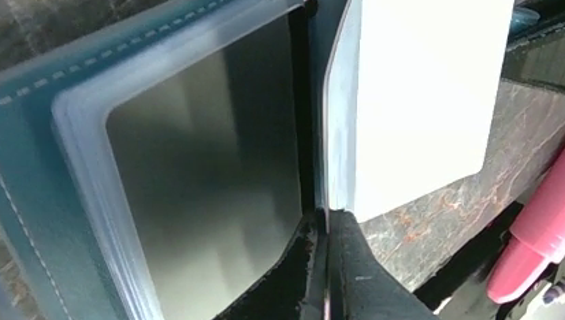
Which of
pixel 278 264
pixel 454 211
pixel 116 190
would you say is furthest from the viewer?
pixel 454 211

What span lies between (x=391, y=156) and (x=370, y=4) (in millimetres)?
53

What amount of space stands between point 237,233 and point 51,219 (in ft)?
0.191

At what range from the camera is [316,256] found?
11.1cm

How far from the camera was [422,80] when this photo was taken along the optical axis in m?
0.172

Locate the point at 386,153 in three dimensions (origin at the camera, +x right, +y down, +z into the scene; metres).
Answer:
(0.032, -0.002, 0.182)

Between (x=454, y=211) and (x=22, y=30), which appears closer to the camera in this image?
(x=22, y=30)

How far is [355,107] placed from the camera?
0.166 metres

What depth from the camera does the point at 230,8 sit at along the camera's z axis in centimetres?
13.1

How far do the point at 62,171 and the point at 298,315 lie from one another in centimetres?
6.4

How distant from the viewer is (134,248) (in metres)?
0.148

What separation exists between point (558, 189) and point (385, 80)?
185 millimetres

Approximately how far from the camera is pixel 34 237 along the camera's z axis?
0.422 ft

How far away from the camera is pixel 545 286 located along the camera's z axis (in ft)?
1.242

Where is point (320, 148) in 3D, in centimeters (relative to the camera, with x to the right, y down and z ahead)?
(1.1, -0.3, 16.4)

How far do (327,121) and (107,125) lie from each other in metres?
0.059

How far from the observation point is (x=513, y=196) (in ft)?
0.981

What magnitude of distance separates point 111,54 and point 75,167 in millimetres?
24

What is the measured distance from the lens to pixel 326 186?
17.2 cm

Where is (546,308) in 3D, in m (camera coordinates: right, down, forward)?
(0.193, 0.109, 0.417)

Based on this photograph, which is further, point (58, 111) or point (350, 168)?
point (350, 168)

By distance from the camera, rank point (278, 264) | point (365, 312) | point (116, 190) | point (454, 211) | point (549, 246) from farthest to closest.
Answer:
1. point (549, 246)
2. point (454, 211)
3. point (116, 190)
4. point (278, 264)
5. point (365, 312)

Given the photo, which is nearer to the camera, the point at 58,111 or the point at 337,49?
the point at 58,111
